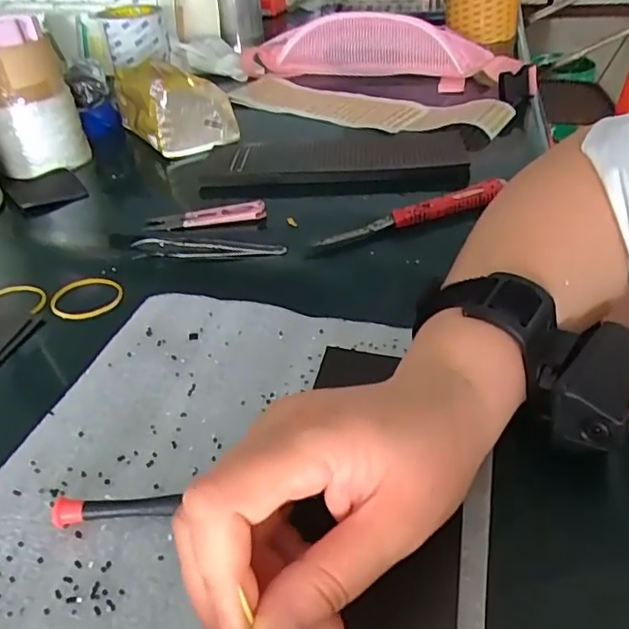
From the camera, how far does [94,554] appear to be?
238 millimetres

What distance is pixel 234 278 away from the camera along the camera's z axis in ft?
1.407

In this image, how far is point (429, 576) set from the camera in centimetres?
21.1

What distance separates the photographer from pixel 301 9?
1.114 metres

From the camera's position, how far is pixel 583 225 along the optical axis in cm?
28.9

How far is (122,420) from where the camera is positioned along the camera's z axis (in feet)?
0.975

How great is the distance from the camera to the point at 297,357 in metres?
0.329

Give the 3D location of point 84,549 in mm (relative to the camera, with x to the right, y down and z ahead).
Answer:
(-98, 101, 240)

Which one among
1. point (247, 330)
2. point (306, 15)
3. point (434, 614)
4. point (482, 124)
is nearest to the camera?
point (434, 614)

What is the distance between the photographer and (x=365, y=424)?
0.631 ft

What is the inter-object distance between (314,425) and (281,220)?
312 millimetres

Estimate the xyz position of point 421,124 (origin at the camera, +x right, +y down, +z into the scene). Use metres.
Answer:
(0.119, -0.210, 0.622)

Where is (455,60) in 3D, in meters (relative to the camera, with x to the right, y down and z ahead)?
(0.178, -0.321, 0.708)

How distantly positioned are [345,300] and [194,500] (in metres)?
0.257

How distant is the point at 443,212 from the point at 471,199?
2.7cm

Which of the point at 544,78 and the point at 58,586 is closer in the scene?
the point at 58,586

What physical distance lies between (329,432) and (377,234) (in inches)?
10.78

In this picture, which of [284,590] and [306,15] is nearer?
[284,590]

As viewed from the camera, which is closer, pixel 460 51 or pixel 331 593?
pixel 331 593

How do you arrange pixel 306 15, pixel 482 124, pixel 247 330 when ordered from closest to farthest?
pixel 247 330 → pixel 482 124 → pixel 306 15

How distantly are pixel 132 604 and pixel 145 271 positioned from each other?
26.6 centimetres

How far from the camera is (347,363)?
32.4 centimetres

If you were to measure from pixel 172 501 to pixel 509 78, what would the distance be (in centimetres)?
58.2
